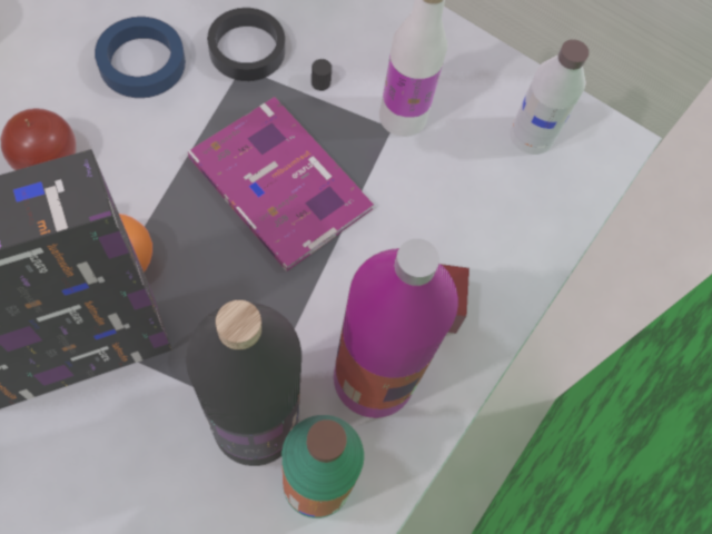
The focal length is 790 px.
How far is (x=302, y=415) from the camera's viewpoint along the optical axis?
2.692 feet

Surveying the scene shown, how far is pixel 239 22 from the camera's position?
1008 millimetres

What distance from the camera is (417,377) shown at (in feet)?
2.35

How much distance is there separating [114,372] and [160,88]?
353 millimetres

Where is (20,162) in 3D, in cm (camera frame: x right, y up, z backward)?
(-36.4, 11.3, -85.3)

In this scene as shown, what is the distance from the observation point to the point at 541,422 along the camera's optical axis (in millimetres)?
1797

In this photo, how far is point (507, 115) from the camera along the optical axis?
39.13 inches

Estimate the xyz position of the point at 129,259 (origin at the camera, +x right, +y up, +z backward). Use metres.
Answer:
(-0.178, 0.006, -0.620)

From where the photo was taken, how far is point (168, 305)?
2.811ft

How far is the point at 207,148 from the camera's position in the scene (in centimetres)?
92.5

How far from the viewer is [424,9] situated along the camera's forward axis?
0.79 m

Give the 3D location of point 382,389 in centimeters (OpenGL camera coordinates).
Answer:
(2.4, -11.2, -72.2)

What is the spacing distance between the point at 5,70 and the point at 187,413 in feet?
1.61

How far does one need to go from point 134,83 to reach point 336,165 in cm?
26.2

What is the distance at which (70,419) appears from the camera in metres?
0.80

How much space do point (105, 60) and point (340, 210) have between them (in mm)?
343

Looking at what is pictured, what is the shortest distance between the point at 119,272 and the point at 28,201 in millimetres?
103

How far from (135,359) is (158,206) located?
187 mm
